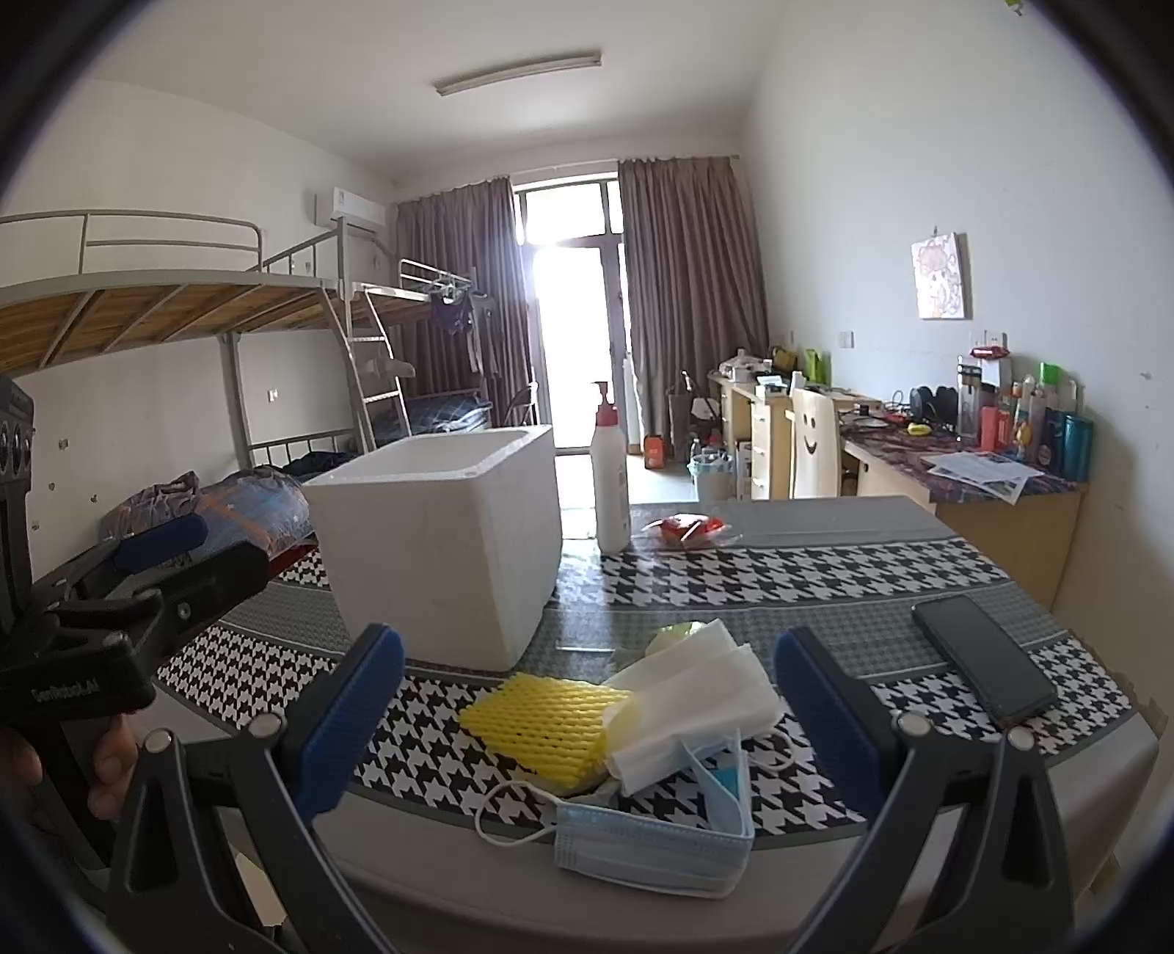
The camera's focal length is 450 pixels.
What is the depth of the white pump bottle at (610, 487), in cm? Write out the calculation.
Physical span ≈ 19.8 cm
Endpoints: (604, 381), (614, 553)
Span in the image = √((614 − 604)² + (553 − 381)²) = 172 px
Distance from the camera = focal length × physical span / span in the image = 450 × 19.8 / 172 = 51.8 cm
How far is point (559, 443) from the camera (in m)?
4.26
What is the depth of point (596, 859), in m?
0.16
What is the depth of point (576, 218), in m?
3.59
